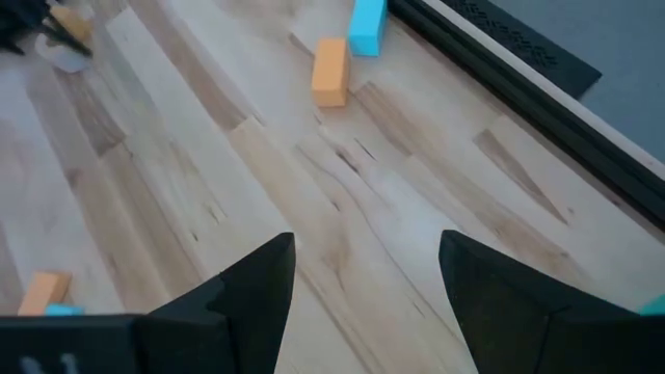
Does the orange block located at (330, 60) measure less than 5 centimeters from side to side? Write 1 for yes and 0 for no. 1
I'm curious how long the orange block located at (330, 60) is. Approx. 6.8 centimeters
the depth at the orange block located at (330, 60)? Approx. 32.8 centimeters
